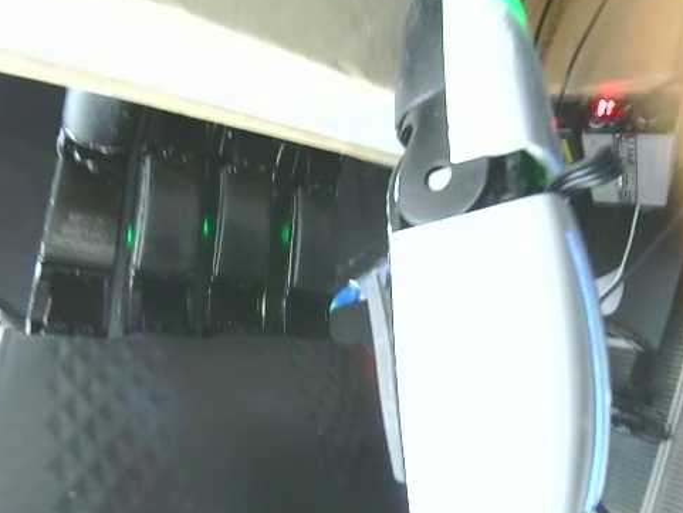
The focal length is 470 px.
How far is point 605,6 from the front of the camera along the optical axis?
1.957ft

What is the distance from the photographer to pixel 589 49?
593mm

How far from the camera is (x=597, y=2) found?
606 millimetres

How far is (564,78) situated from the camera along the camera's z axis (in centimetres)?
60.5
